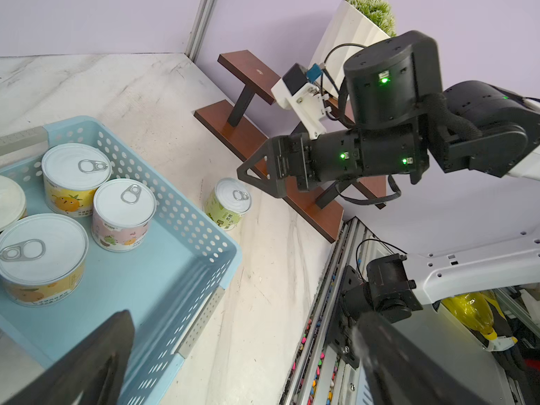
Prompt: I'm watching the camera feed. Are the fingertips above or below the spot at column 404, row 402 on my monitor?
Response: above

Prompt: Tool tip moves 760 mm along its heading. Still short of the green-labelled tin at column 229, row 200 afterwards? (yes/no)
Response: no

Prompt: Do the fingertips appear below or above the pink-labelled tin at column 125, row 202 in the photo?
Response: below

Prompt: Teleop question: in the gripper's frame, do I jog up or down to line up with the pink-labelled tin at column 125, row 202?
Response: down

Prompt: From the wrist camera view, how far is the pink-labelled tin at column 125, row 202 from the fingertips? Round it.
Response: 0.28 m

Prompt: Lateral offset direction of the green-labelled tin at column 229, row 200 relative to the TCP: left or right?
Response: left

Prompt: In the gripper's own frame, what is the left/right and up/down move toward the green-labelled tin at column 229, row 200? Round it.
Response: 0.03 m left and 0.11 m down

